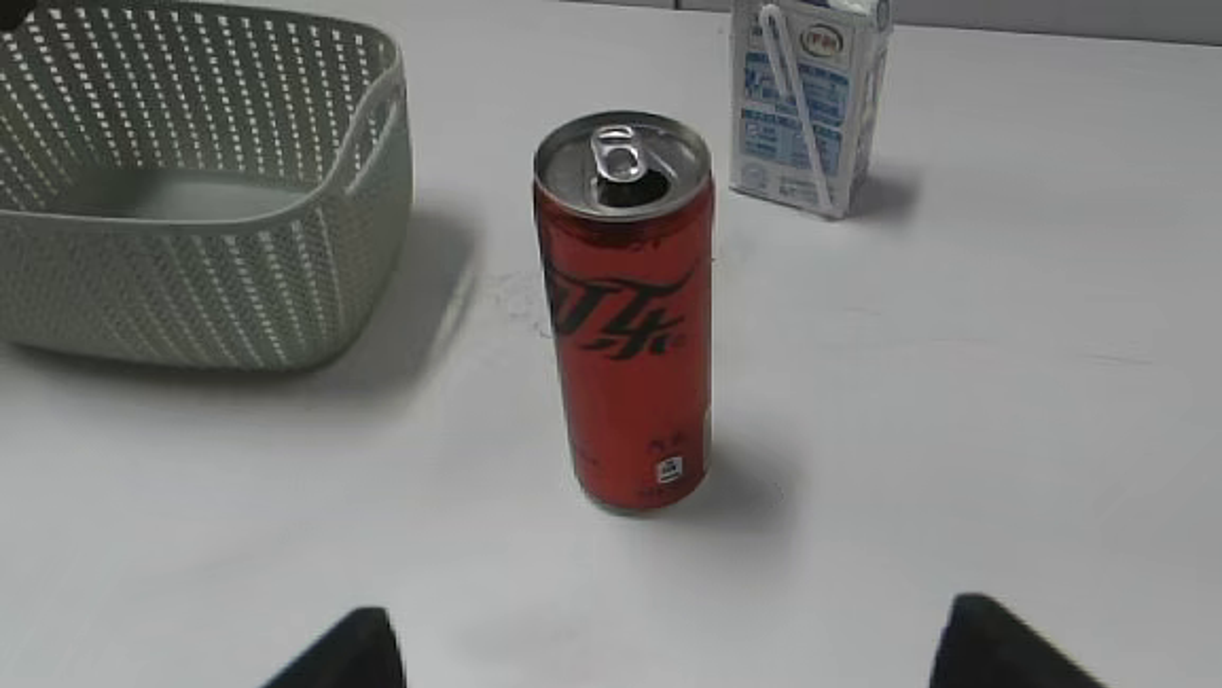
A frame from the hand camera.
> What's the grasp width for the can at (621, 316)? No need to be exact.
Probably around 0.06 meters.
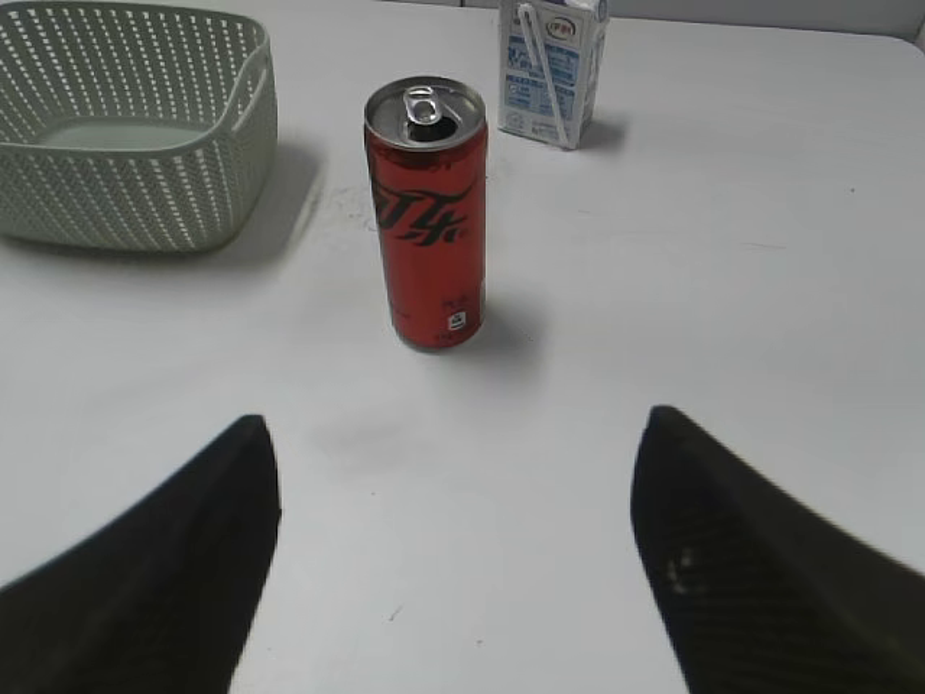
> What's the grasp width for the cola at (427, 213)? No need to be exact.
Probably around 0.06 meters.
